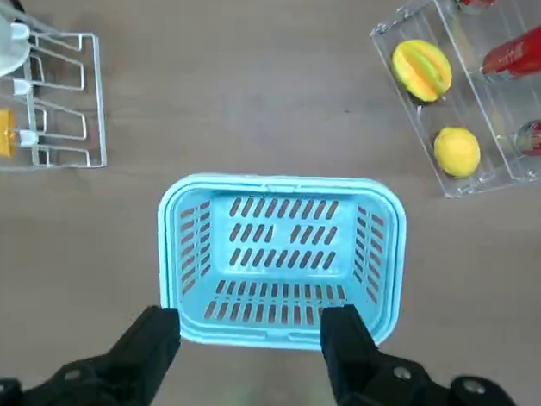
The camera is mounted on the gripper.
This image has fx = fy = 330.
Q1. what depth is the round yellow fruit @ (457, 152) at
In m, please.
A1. Depth: 0.517 meters.

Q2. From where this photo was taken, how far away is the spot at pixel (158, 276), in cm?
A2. I'd estimate 64.4 centimeters.

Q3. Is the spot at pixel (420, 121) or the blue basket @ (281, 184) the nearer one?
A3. The nearer one is the blue basket @ (281, 184).

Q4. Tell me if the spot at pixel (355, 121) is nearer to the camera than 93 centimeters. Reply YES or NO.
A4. YES

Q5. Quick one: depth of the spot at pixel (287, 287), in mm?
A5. I'd estimate 594 millimeters.

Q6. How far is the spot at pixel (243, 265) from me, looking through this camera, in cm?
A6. The camera is 62.9 centimeters from the spot at pixel (243, 265).

